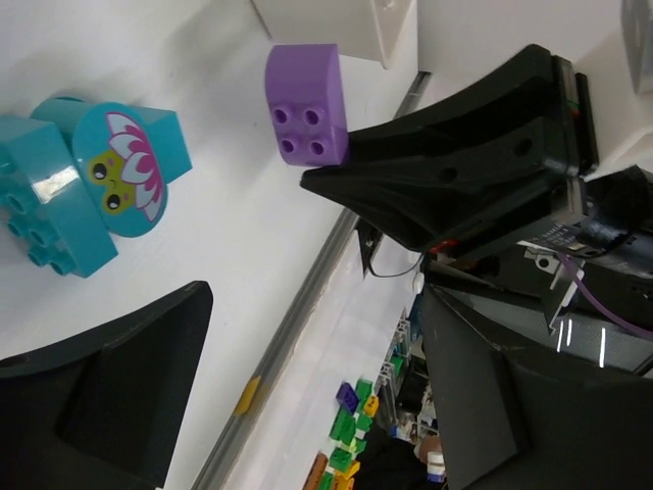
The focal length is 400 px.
What is the distance between the camera and the point at (492, 101)?
17.5 cm

The point at (298, 216) vs the point at (306, 359), which is nearer the lens?
the point at (298, 216)

quick q: the point at (526, 30) under 94 cm from the cam? (yes/no)
yes

What is the distance between the camera and the point at (205, 444)?
34.6 cm

From where the camera is, is the point at (232, 234) the more distant one compared to the point at (307, 100)? (yes/no)
yes

